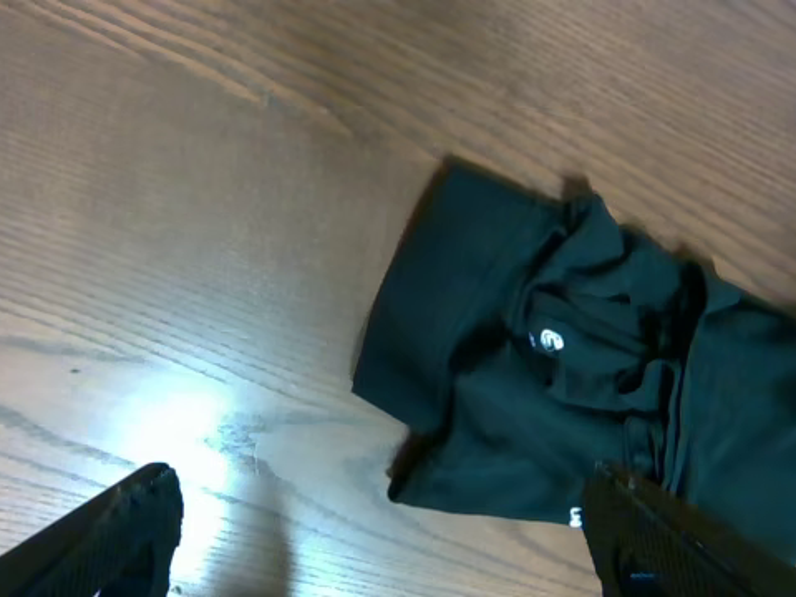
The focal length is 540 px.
Along where the gripper points, the separation between its tips and the fabric at [566, 350] is 245 mm.
To line up with the fabric at [566, 350], the gripper must shift right.
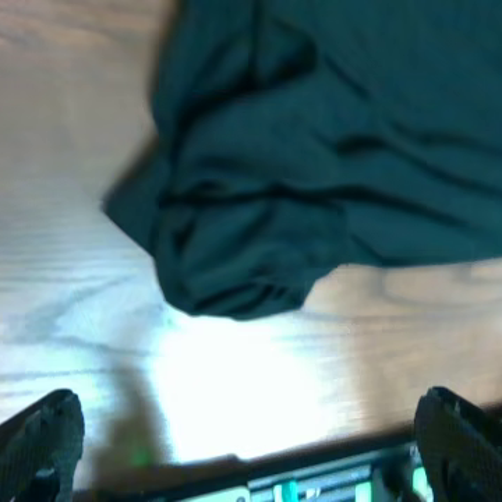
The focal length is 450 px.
Along where the gripper points, the separation between its tips and the black fabric at [389, 127] is 329 mm.
To line up with the black fabric at [389, 127], the gripper must shift right.
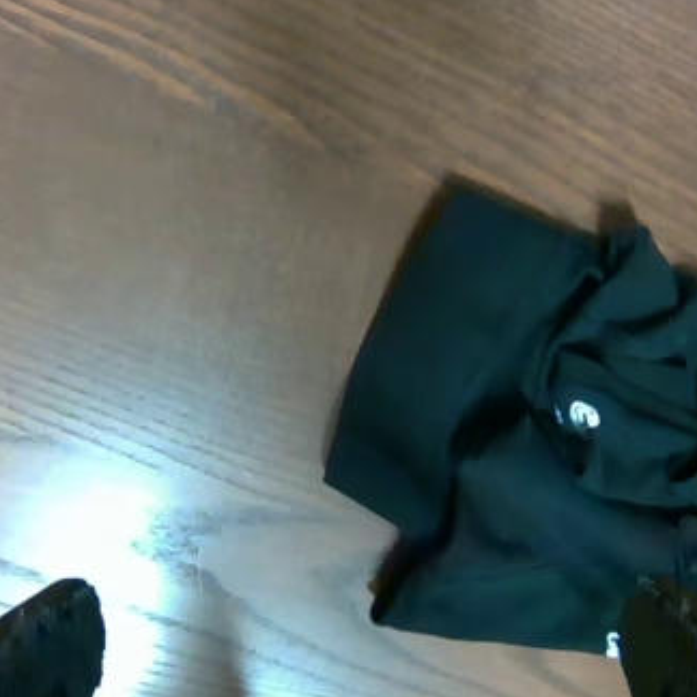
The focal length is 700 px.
Along where the gripper points, the separation between its tips and the fabric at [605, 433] is 245 mm.
To line up with the fabric, the gripper must shift right.
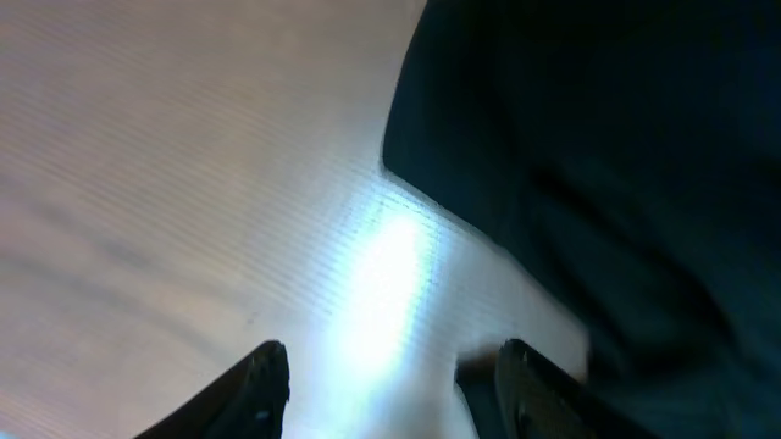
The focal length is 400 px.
Along where the gripper points, the separation between its tips and the black fabric at [583, 129] is 100 mm.
To line up with the black fabric at [583, 129], the gripper must shift right.
